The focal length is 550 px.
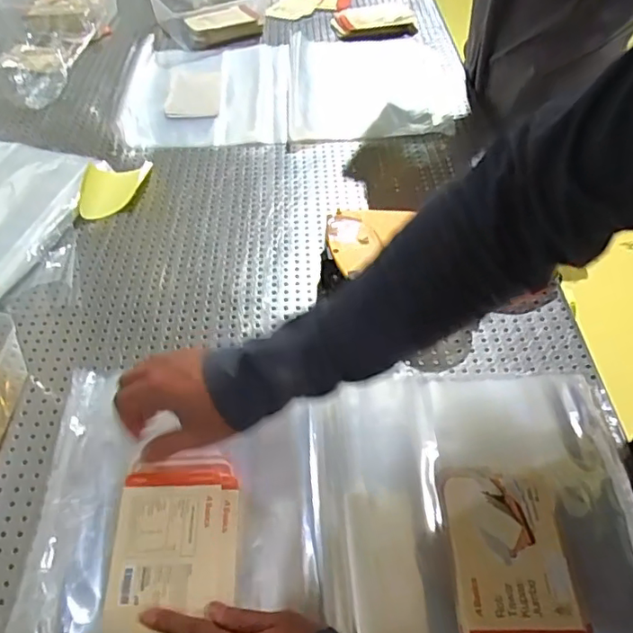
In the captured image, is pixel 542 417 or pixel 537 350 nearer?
pixel 542 417

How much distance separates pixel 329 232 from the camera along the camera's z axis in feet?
2.056

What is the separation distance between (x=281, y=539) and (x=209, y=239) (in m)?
0.400

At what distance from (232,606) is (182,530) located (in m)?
0.073

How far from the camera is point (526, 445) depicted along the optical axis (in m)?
0.501

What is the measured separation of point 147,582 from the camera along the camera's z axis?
0.428 meters

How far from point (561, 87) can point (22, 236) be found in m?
0.778

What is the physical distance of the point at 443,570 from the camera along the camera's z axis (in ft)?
1.433

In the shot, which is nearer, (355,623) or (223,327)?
(355,623)

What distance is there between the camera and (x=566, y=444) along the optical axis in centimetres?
49.9

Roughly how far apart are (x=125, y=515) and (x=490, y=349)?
15.33 inches

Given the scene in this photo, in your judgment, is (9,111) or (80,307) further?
(9,111)

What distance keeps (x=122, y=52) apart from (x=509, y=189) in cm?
91.5

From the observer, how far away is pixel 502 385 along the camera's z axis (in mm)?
547

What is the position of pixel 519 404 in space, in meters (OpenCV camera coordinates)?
(0.194, 0.084, 0.529)

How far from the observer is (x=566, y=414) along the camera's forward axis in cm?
51.8

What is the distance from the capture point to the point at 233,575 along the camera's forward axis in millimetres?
435

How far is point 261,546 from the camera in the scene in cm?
45.1

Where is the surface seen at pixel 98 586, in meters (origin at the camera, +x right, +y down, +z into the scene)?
(-0.172, 0.213, 0.427)

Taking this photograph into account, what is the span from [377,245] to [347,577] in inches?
13.32

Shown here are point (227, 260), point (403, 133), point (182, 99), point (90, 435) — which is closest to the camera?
point (90, 435)

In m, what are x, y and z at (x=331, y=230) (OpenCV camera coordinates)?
(0.017, -0.097, 0.631)

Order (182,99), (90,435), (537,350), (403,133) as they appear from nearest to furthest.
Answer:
(90,435) < (537,350) < (403,133) < (182,99)
